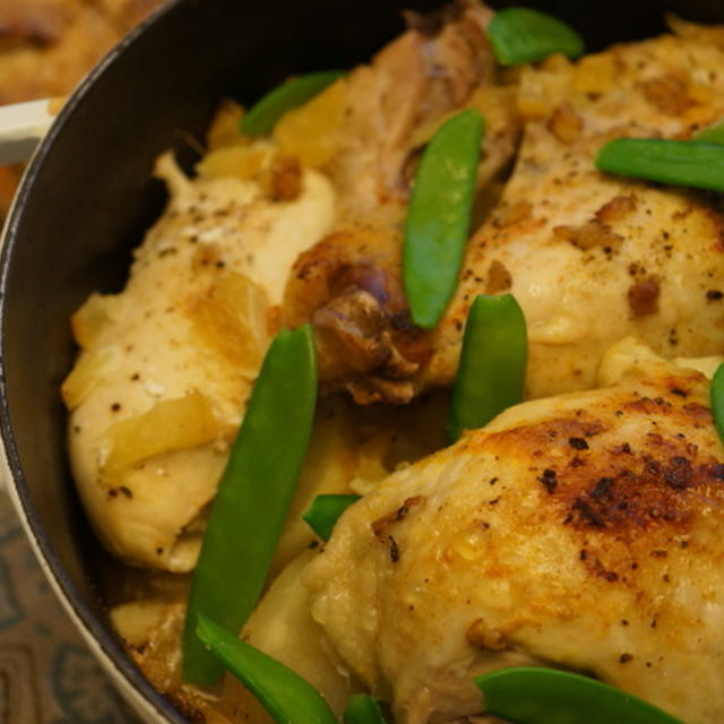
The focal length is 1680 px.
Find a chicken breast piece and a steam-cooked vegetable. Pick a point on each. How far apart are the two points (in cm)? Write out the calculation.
Chicken breast piece: pixel (181, 360), depth ~ 43.7 cm
Steam-cooked vegetable: pixel (285, 101), depth ~ 49.3 cm
Difference across the image ~ 8.0 cm
Depth difference = 49.3 - 43.7 = 5.6 cm
Straight-line distance = sqrt(difference across the image**2 + depth difference**2) = sqrt(8.0**2 + 5.6**2) = 9.8 cm
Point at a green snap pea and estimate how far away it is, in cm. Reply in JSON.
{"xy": [251, 494], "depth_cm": 41.7}
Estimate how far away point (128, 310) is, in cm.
45.3
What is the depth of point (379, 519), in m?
0.382
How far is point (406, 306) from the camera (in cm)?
42.5
